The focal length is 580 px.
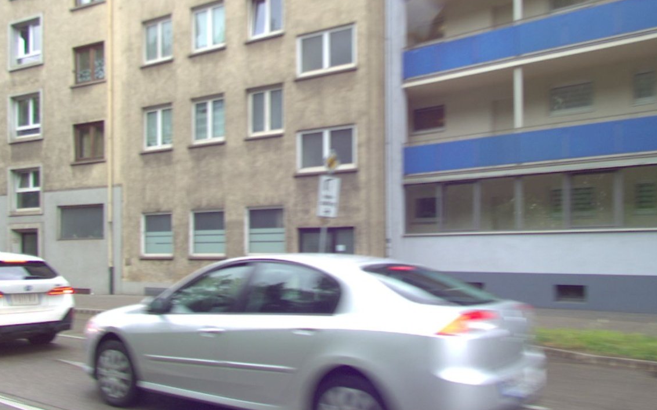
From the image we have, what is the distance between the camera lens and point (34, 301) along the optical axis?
27.8 feet

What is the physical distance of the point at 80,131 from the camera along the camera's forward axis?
75.2ft

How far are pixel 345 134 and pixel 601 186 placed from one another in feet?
21.8

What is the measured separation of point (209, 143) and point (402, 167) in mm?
6238

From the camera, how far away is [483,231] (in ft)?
48.6

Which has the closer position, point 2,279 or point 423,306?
point 423,306

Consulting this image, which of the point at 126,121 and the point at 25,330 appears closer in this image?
the point at 25,330

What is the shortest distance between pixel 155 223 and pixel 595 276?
13427 millimetres

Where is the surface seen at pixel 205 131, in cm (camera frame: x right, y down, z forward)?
(-391, -227, 1858)

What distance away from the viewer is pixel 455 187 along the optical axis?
16.7 metres

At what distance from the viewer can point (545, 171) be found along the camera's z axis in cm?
1384

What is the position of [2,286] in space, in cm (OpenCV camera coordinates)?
(-460, 112, 812)

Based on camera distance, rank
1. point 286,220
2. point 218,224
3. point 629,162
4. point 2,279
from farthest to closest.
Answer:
1. point 218,224
2. point 286,220
3. point 629,162
4. point 2,279

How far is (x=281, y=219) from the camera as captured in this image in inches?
660

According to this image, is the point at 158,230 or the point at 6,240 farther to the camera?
the point at 6,240

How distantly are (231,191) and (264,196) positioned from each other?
122cm

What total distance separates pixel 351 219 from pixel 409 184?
80.5 inches

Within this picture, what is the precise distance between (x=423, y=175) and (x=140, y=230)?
9740 millimetres

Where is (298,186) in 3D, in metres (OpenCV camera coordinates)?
(-0.82, -0.50, 16.31)

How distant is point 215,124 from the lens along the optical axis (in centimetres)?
1837

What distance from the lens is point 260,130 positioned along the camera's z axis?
18176mm

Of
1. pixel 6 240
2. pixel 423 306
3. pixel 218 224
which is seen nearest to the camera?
pixel 423 306

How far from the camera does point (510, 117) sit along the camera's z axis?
634 inches
